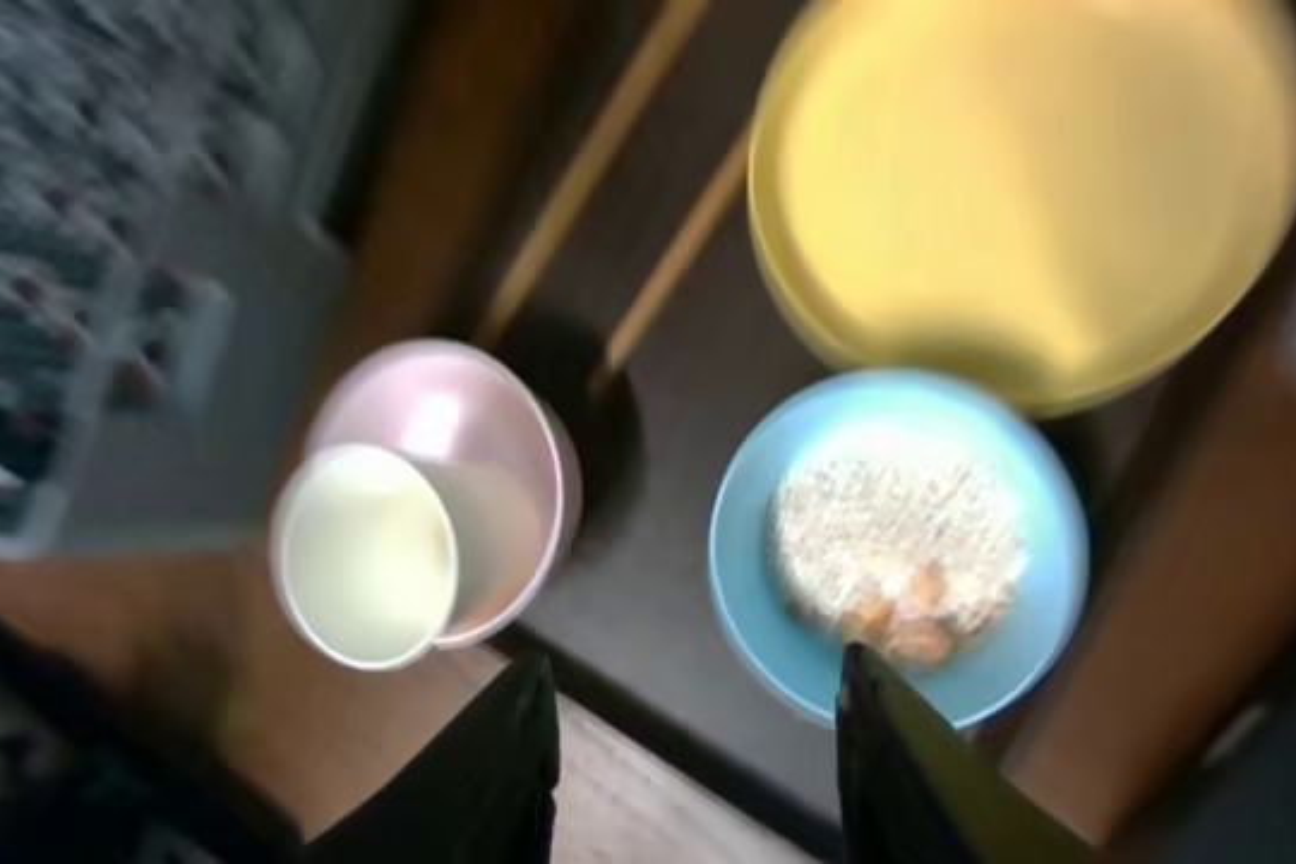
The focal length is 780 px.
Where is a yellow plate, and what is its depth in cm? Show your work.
Pixel: (1028, 171)
Edges: (752, 207), (1294, 207)
Span in pixels = 1294 − 752 = 542 px
True span ≈ 18.4 cm
Distance from the camera = focal length × true span ÷ span in pixels = 780 × 18.4 ÷ 542 = 26.5 cm
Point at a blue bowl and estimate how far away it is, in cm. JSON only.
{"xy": [910, 404], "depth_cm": 26.3}
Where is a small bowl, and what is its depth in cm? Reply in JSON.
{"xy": [430, 404], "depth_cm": 33.4}
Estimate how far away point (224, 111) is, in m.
0.303
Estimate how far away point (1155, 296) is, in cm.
27.5
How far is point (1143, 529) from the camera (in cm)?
27.8
